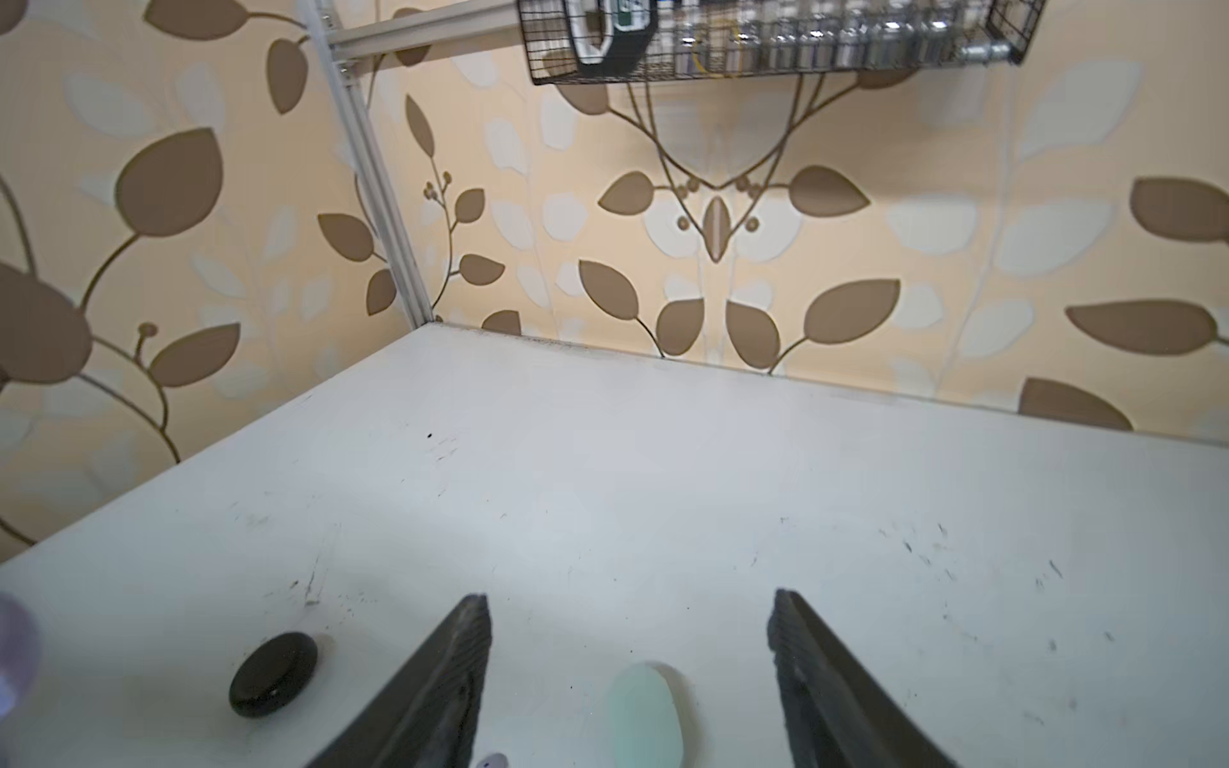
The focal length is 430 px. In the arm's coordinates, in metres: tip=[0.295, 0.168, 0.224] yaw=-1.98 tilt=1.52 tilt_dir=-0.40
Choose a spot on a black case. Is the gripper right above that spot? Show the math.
Black case: pixel (273, 672)
Spot straight below the gripper: below the picture
Offset right in the picture ~ -0.260 m
Offset up in the picture ~ 0.103 m
Picture right, in the arm's axes = (cos(yaw), sin(yaw)) = (cos(-1.98), sin(-1.98)) = (-0.398, -0.917)
Picture up, in the arm's axes = (-sin(yaw), cos(yaw)) = (0.917, -0.398)
Move = offset right * picture right + offset up * picture up = -0.260 * (-0.398, -0.917) + 0.103 * (0.917, -0.398) = (0.198, 0.197) m
Target = tip + move = (0.295, 0.168) + (0.198, 0.197) = (0.493, 0.365) m
Length of the move = sqrt(0.198**2 + 0.197**2) = 0.279 m
Lined up (within 0.02 m)? 0.279 >= 0.02, so no
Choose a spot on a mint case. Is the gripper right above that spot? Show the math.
Mint case: pixel (645, 714)
Spot straight below the gripper: below the picture
Offset right in the picture ~ -0.008 m
Offset up in the picture ~ 0.068 m
Picture right, in the arm's axes = (cos(yaw), sin(yaw)) = (cos(-1.98), sin(-1.98)) = (-0.398, -0.917)
Picture up, in the arm's axes = (-sin(yaw), cos(yaw)) = (0.917, -0.398)
Move = offset right * picture right + offset up * picture up = -0.008 * (-0.398, -0.917) + 0.068 * (0.917, -0.398) = (0.066, -0.020) m
Target = tip + move = (0.295, 0.168) + (0.066, -0.020) = (0.361, 0.148) m
Length of the move = sqrt(0.066**2 + (-0.020)**2) = 0.069 m
Lined up (within 0.02 m)? 0.069 >= 0.02, so no
